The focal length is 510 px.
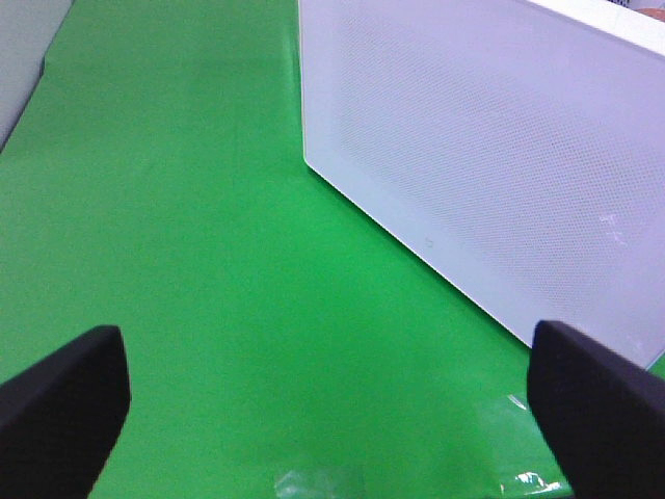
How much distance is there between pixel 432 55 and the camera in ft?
1.110

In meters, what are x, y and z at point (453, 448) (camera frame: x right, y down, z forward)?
(0.085, 0.153, 0.357)

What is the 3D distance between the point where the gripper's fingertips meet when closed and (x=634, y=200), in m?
0.228

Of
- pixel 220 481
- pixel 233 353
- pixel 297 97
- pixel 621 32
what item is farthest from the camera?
pixel 297 97

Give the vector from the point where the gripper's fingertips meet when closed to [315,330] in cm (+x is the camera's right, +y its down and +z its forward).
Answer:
(-1.2, 5.3, 30.1)

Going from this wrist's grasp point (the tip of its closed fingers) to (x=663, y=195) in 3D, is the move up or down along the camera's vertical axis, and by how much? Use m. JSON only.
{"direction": "up", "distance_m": 0.047}

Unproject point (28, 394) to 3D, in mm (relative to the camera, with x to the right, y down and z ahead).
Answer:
(-50, 28, 86)

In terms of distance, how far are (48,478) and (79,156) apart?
0.556 meters

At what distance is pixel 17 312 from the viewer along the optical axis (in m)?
0.433

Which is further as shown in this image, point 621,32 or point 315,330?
point 315,330

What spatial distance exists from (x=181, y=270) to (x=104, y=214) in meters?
0.116

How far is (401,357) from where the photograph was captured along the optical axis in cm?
40.5

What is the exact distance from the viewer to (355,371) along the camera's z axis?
39.6cm

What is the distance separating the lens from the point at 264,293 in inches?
17.62

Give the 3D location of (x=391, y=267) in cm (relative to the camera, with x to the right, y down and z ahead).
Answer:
(5.6, 3.7, 46.8)

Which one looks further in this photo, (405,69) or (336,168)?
(336,168)

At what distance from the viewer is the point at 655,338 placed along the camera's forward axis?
30.9 centimetres

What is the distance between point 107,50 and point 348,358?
0.593 metres

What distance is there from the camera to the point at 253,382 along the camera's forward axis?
1.277 feet

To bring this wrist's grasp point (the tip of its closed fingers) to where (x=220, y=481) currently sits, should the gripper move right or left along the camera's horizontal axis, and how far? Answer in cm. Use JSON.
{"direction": "left", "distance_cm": 7.2}

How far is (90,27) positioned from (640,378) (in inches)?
34.52

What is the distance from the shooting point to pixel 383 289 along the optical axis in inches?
17.74

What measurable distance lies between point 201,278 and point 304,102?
0.630ft

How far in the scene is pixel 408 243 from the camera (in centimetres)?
47.4

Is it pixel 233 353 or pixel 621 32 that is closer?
pixel 621 32

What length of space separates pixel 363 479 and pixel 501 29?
0.292 metres

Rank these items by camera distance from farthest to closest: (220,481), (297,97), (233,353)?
1. (297,97)
2. (233,353)
3. (220,481)
